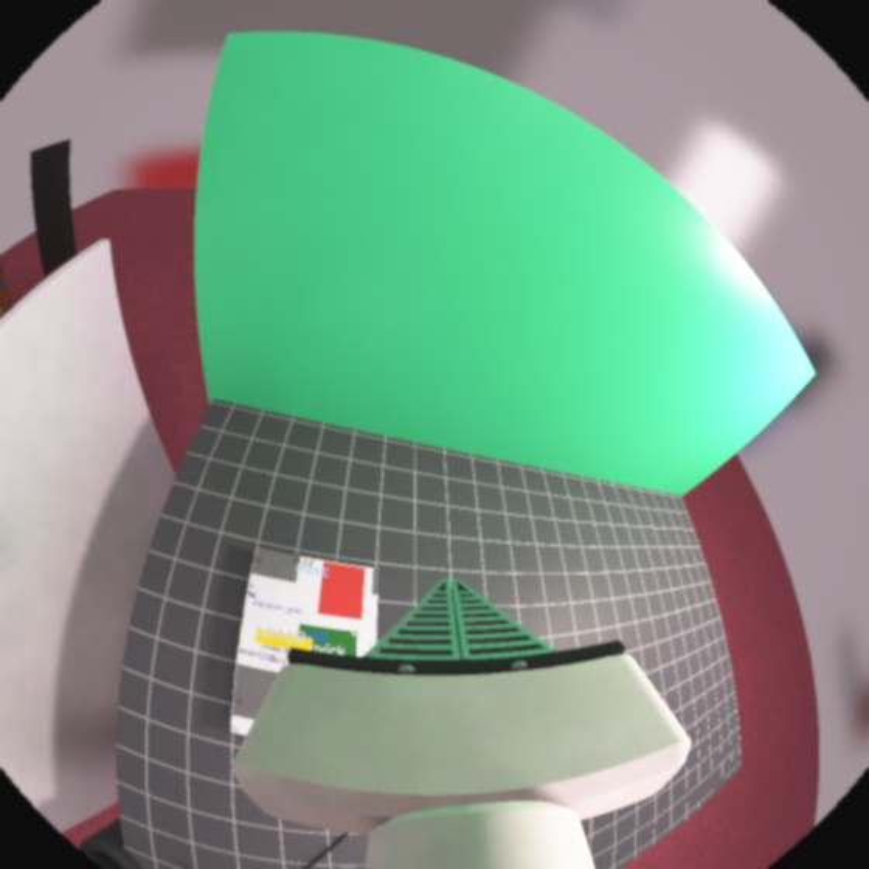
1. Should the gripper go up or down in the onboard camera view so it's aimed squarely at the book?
down
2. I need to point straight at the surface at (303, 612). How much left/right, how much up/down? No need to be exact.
left 16 cm, then down 15 cm
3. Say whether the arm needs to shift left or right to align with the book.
left
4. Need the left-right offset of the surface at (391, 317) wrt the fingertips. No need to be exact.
left 6 cm
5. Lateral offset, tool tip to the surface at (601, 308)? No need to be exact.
right 22 cm
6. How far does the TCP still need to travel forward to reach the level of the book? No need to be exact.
15 cm
